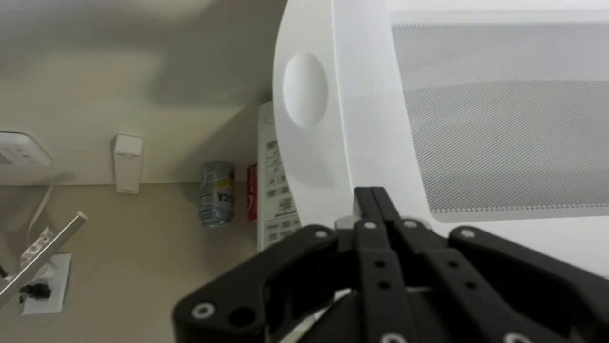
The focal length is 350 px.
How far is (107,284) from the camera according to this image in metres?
0.657

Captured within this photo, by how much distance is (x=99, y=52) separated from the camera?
0.413 m

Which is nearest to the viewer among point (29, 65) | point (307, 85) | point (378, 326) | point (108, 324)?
point (378, 326)

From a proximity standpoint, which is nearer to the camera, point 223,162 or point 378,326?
point 378,326

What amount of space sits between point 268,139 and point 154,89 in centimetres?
18.4

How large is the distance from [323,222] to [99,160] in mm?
657

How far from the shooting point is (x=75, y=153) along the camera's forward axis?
2.122 ft

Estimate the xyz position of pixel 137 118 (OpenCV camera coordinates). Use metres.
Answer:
(-0.266, -0.083, 0.548)

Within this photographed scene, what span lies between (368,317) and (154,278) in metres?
0.687

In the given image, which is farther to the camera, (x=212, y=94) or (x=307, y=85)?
(x=212, y=94)

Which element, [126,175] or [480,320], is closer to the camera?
[480,320]

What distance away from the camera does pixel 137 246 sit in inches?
27.17

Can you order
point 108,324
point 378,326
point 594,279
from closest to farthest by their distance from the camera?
point 378,326 < point 594,279 < point 108,324

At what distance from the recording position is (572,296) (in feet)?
0.307

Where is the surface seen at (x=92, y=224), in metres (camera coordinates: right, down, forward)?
(-0.433, 0.108, 0.707)

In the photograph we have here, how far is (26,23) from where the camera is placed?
0.367 metres

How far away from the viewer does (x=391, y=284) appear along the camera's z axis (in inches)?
3.46

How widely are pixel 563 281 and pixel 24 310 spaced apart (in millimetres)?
823

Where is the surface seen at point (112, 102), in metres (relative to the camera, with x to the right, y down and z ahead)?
(-0.281, -0.100, 0.505)

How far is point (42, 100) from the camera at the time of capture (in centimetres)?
49.1

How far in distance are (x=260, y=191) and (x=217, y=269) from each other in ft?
1.103

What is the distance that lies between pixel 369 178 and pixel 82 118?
0.530 meters

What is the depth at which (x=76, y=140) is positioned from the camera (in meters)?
0.602
